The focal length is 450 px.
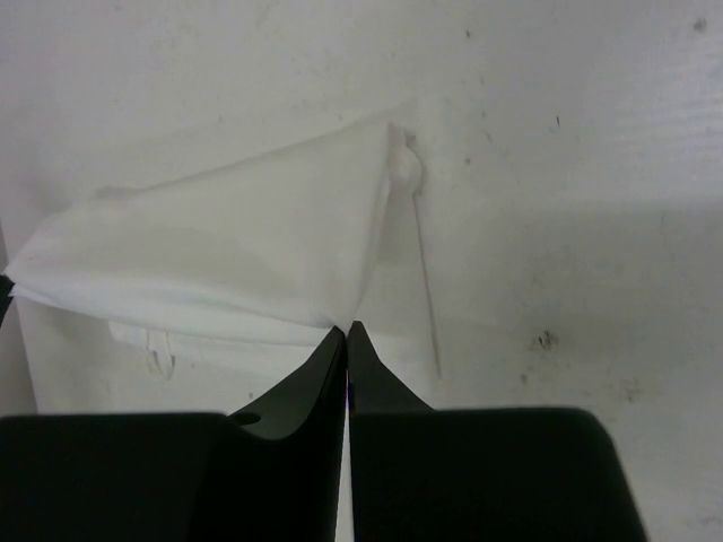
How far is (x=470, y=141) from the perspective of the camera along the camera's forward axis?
17.3 cm

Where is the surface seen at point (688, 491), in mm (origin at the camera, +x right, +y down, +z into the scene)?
(108, 72, 146)

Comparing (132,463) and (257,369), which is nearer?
(132,463)

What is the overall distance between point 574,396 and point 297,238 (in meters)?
0.14

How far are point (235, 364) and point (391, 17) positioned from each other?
0.741ft

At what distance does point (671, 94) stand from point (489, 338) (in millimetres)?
103

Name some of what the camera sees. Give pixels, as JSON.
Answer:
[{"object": "fabric", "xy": [226, 260]}]

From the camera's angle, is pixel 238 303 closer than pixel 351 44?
No

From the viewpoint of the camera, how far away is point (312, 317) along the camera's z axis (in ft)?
0.63

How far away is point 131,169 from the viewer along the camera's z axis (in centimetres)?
34.8

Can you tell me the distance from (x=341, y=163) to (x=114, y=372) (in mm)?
362

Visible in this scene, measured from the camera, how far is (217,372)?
316 millimetres

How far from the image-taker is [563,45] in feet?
0.48

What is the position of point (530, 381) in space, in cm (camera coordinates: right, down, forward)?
(6.6, 4.2, 17.4)

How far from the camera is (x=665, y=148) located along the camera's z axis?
135 millimetres

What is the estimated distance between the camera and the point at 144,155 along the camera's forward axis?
13.06 inches

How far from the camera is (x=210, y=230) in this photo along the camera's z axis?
10.07 inches

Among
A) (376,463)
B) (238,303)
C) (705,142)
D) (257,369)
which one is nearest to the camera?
(376,463)
